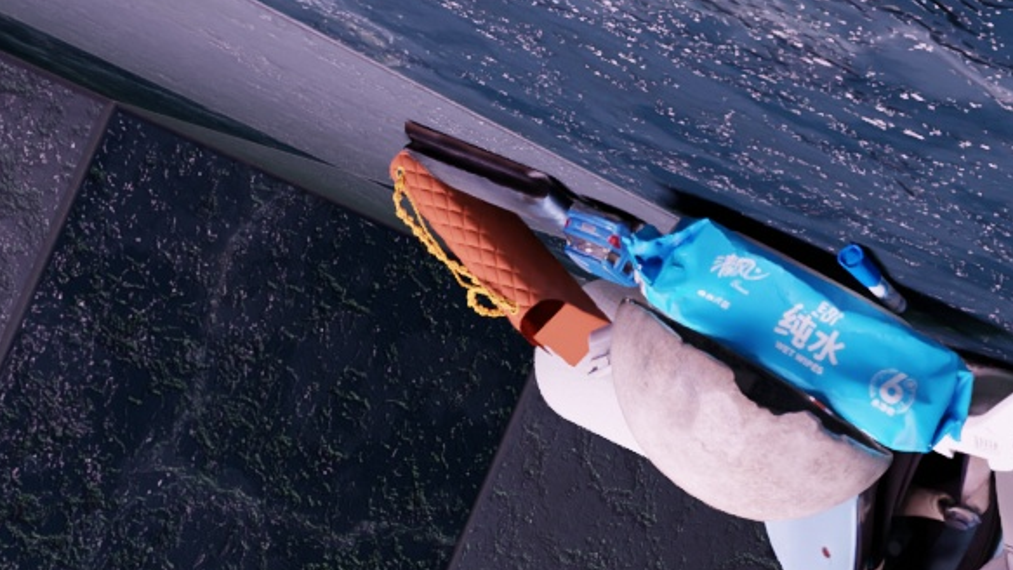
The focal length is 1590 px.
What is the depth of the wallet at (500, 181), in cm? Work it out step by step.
Edges: (405, 133), (567, 213)
Real size: about 12.3 cm
Apparent size = sqrt((567 - 405)^2 + (213 - 133)^2) = 181 px
Distance from the camera = focal length * real size / apparent size = 1590 * 12.3 / 181 = 108.0 cm
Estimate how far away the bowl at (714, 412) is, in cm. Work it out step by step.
Edges: (606, 311), (878, 479)
Real size: about 18.3 cm
Apparent size = sqrt((878 - 606)^2 + (479 - 311)^2) = 320 px
Distance from the camera = focal length * real size / apparent size = 1590 * 18.3 / 320 = 90.9 cm
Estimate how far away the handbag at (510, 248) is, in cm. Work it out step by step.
Edges: (398, 153), (583, 360)
Real size: about 20.4 cm
Apparent size = sqrt((583 - 398)^2 + (360 - 153)^2) = 278 px
Distance from the camera = focal length * real size / apparent size = 1590 * 20.4 / 278 = 116.7 cm
